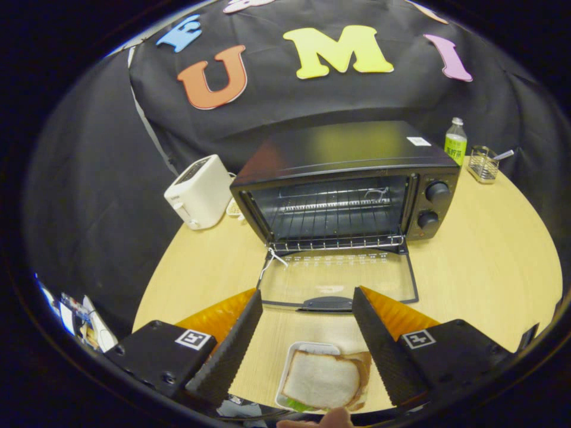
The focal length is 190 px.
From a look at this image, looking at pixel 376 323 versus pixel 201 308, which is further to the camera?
pixel 201 308

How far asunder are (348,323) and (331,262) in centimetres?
13.7

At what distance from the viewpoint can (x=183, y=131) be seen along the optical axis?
0.67 meters

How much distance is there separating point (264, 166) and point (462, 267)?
0.41 m

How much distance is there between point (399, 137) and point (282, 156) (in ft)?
0.68

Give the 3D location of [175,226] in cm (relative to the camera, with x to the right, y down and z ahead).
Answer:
(-56.1, 7.1, 85.4)

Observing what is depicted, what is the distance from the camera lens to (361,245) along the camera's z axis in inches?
12.31

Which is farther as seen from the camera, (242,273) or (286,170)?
(242,273)

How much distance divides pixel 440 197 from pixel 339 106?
52.6 cm

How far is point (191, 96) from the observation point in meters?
0.56

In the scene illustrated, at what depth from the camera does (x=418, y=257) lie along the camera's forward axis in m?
0.28

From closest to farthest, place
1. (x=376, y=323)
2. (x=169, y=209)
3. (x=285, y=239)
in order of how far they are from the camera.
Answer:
(x=376, y=323), (x=285, y=239), (x=169, y=209)

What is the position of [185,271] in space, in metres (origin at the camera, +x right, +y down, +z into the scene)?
(-0.274, 0.172, 0.441)

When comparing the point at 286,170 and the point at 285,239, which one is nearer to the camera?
the point at 286,170

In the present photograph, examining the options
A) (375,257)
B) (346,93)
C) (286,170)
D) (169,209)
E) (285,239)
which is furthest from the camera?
(169,209)

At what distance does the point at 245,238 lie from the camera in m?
0.48

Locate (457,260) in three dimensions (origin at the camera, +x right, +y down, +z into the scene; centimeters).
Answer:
(31.5, 10.1, 23.5)

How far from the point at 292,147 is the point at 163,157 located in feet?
2.57

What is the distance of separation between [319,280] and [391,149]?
0.905 ft

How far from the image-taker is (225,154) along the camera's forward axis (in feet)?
2.42

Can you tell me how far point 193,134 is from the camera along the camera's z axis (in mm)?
681

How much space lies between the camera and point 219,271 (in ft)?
1.34

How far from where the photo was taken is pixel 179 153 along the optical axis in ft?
2.50
